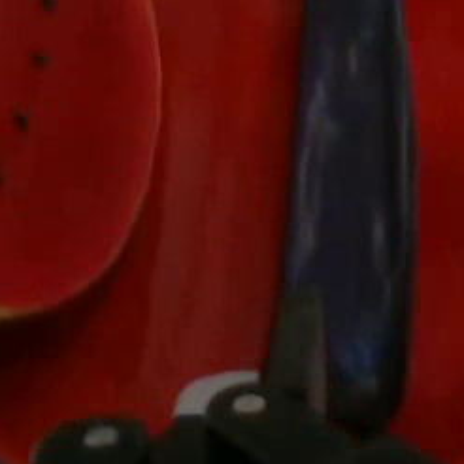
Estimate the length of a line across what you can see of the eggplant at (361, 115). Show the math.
True size ≈ 3.3 cm
Edges: (297, 112), (412, 119)
Size in the image = √((412 − 297)² + (119 − 112)²) = 115 px
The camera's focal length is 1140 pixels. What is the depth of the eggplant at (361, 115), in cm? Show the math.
Distance = focal length × true size / size in the image = 1140 × 3.3 / 115 = 32.7 cm
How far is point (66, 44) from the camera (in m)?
0.324
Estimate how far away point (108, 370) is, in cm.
33.2
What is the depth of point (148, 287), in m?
0.342
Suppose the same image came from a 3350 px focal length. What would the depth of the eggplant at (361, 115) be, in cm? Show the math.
Distance = focal length × true size / size in the image = 3350 × 3.3 / 115 = 96.1 cm
